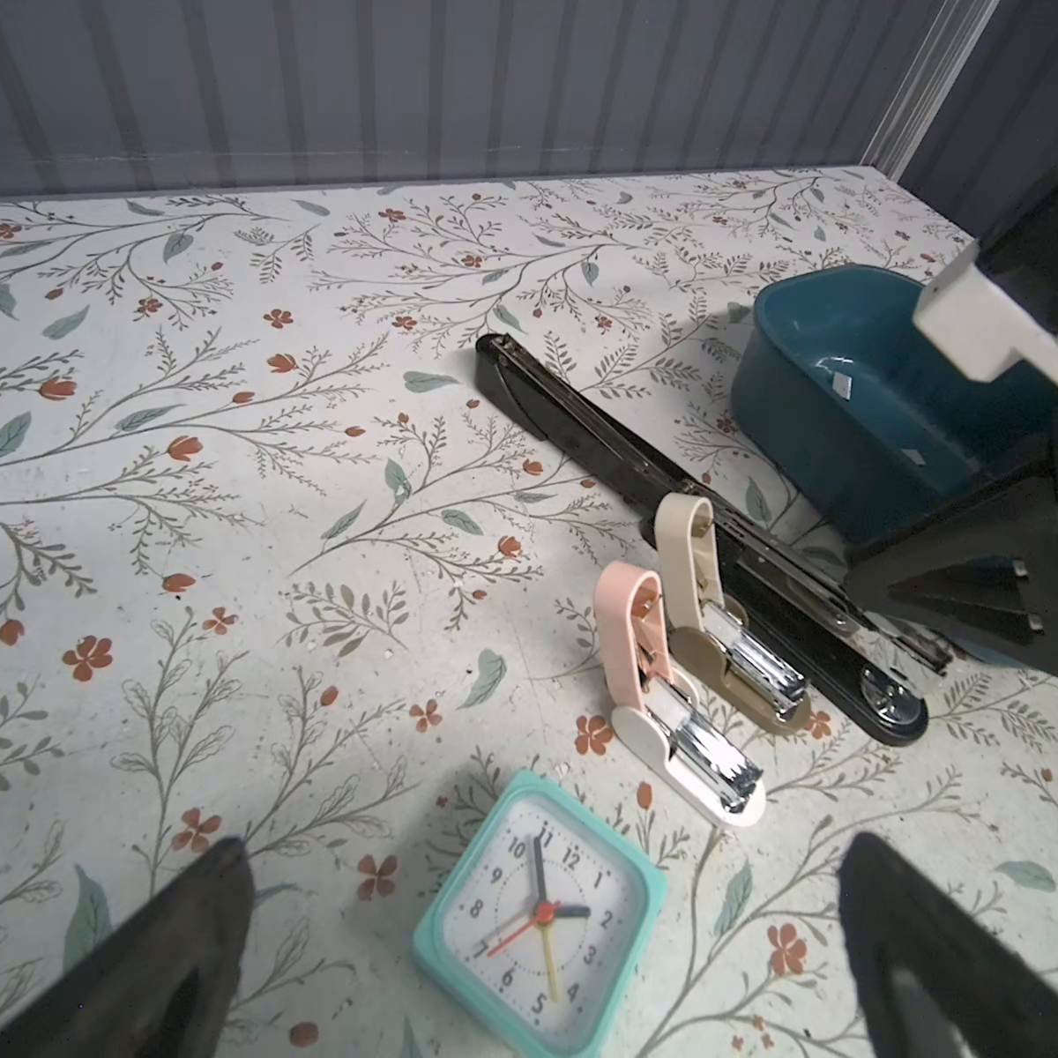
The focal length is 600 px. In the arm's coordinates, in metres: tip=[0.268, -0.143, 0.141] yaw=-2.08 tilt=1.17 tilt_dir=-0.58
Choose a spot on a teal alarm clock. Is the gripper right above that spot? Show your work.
Teal alarm clock: at (534, 927)
Going straight down, the gripper lands at: (483, 964)
Offset right in the picture ≈ 0.014 m
Offset up in the picture ≈ 0.009 m
Picture right, in the arm's axes = (cos(yaw), sin(yaw)) = (cos(-2.08), sin(-2.08)) = (-0.487, -0.873)
Picture up, in the arm's axes = (-sin(yaw), cos(yaw)) = (0.873, -0.487)
Move = offset right * picture right + offset up * picture up = 0.014 * (-0.487, -0.873) + 0.009 * (0.873, -0.487) = (0.001, -0.017) m
Target = tip + move = (0.268, -0.143) + (0.001, -0.017) = (0.269, -0.160) m
Length of the move = sqrt(0.001^2 + (-0.017)^2) = 0.017 m
Lined up (within 0.02 m)? 0.017 < 0.02, so yes
